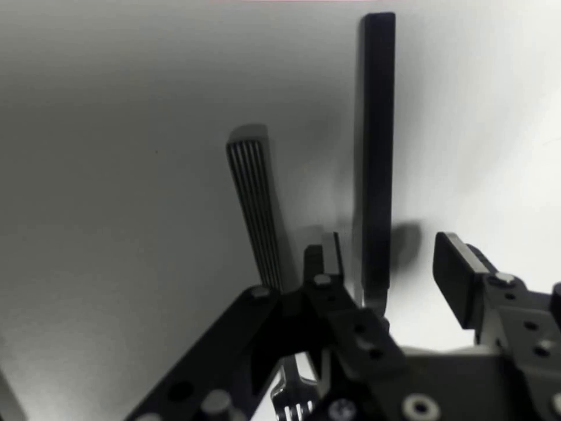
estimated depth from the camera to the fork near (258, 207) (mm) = 163
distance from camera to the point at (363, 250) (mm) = 172
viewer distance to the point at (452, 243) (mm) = 149
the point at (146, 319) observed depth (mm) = 183
